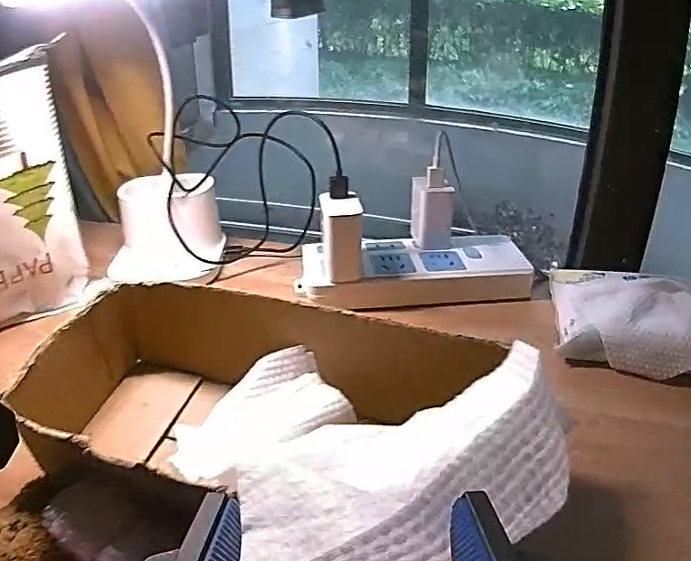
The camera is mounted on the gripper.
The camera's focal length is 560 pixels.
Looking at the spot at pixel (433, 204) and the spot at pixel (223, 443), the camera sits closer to the spot at pixel (223, 443).
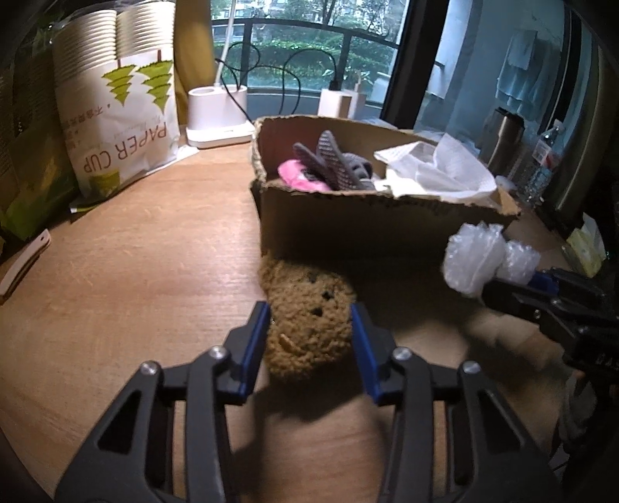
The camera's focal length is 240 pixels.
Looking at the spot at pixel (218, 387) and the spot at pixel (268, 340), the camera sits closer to the spot at pixel (218, 387).
